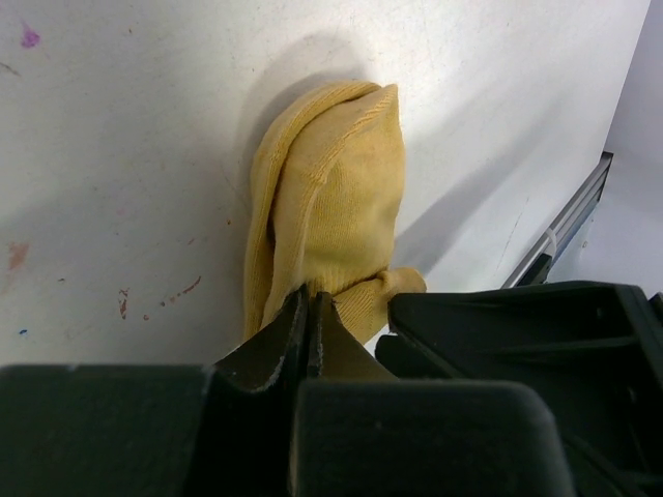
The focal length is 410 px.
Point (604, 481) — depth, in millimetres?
106 mm.
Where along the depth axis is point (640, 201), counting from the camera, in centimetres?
50.4 cm.
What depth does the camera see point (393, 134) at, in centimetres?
13.2 cm.
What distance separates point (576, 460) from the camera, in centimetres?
11.2 cm.
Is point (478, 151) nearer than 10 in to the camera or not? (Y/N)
Y.
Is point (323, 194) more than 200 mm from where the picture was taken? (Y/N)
N.
